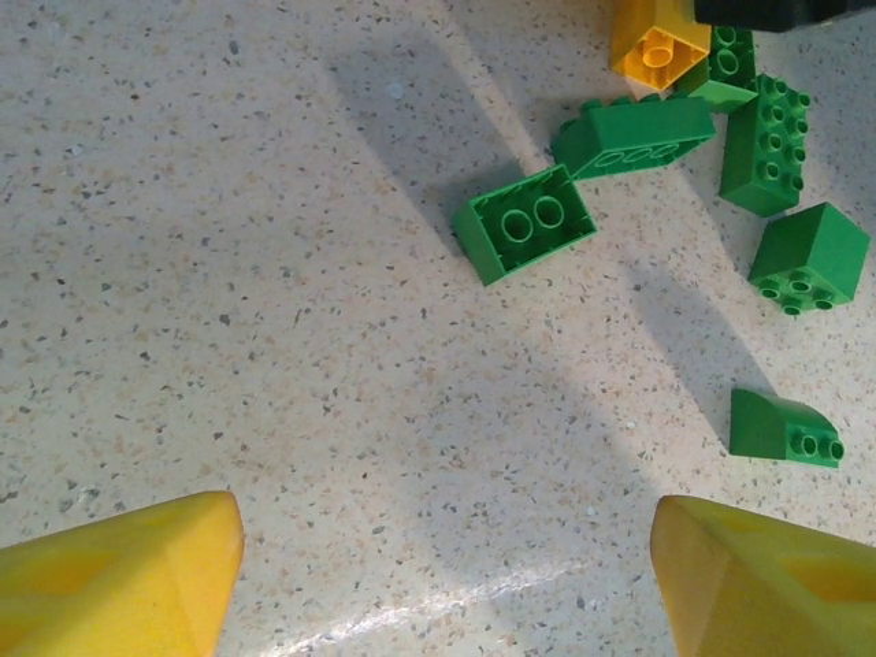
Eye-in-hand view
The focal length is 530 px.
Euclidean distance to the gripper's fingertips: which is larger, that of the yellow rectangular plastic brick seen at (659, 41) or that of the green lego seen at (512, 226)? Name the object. the yellow rectangular plastic brick
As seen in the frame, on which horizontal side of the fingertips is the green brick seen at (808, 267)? right
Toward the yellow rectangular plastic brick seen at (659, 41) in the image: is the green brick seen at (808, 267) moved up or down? up
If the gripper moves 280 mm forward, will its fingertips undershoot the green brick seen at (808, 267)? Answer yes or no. no
